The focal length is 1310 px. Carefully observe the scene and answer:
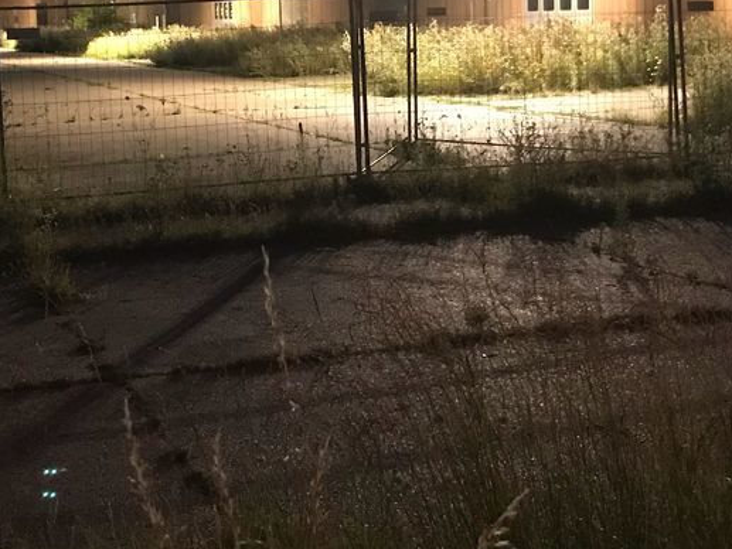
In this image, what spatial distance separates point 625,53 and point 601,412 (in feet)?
59.4

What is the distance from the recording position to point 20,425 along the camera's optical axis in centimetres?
600

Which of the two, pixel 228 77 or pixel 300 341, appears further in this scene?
pixel 228 77

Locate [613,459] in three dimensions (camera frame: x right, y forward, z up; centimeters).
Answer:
(70, 387, -52)

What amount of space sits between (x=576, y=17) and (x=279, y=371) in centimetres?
2322

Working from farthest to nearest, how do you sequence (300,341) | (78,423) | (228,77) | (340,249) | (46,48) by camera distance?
(46,48) → (228,77) → (340,249) → (300,341) → (78,423)

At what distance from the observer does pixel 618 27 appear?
77.2ft

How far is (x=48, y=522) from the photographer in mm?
4763

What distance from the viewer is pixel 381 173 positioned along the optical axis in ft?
38.5

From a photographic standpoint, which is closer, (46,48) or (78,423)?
(78,423)

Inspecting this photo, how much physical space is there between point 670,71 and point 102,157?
20.8 feet

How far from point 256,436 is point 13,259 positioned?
4.16 meters

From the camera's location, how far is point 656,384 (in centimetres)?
416

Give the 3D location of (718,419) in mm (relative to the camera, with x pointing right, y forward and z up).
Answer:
(1055, 4087, -429)

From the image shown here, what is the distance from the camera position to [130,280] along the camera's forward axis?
8974 mm

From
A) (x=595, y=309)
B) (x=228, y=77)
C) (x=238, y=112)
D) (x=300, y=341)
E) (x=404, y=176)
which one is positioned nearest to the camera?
(x=595, y=309)

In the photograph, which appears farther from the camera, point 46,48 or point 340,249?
point 46,48

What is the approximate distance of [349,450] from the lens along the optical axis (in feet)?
17.5

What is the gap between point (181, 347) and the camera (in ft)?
24.0

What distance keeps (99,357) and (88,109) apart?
1506 cm

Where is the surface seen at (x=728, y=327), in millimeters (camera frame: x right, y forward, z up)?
(1952, 7308, -275)

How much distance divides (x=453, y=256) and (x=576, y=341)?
2.78 metres

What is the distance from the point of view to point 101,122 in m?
18.9
